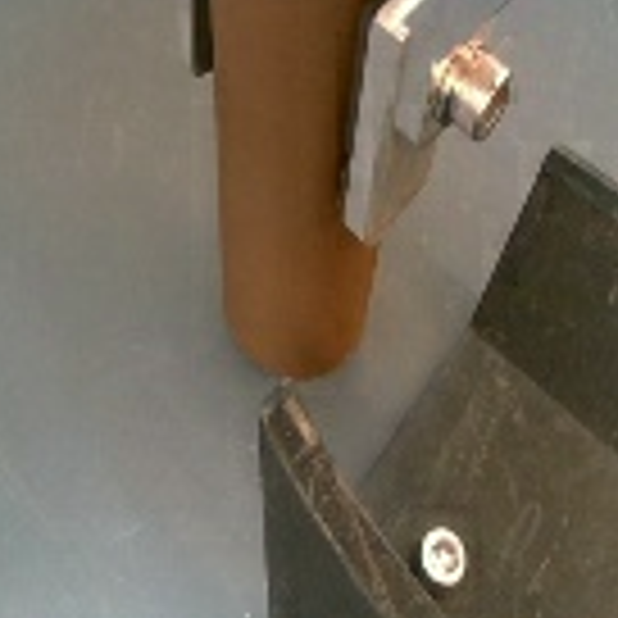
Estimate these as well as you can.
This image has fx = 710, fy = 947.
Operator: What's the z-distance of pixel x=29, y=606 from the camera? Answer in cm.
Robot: about 16.2cm
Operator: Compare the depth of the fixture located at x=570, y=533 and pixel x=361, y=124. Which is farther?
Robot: the fixture located at x=570, y=533
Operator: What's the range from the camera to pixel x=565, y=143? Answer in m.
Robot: about 0.229m
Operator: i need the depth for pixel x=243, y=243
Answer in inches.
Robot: about 6.6in
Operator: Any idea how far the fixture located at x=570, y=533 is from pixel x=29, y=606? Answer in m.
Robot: about 0.124m
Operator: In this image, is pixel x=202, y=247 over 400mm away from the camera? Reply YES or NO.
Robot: NO
